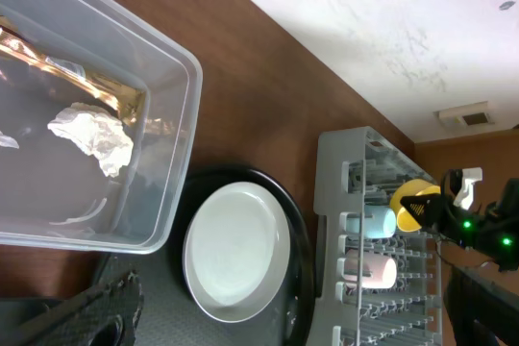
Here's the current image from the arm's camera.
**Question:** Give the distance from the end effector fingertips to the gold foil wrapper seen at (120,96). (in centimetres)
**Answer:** Something like 30 centimetres.

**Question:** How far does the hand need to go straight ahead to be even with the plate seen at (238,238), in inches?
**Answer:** Something like 11 inches.

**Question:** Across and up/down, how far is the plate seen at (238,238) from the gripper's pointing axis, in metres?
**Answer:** Move the gripper 0.08 metres left and 0.21 metres down.

